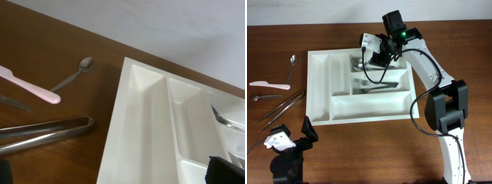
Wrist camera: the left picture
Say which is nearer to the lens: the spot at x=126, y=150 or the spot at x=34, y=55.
spot at x=126, y=150
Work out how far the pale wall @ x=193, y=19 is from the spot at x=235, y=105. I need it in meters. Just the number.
0.246
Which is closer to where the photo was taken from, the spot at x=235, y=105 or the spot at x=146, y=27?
spot at x=235, y=105
